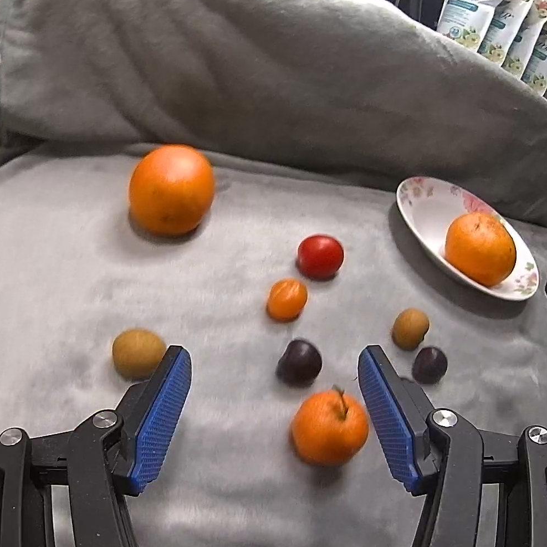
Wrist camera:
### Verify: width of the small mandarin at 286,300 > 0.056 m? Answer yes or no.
no

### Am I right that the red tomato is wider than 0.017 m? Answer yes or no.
yes

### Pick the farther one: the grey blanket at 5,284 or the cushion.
the cushion

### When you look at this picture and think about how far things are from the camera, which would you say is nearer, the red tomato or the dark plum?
the dark plum

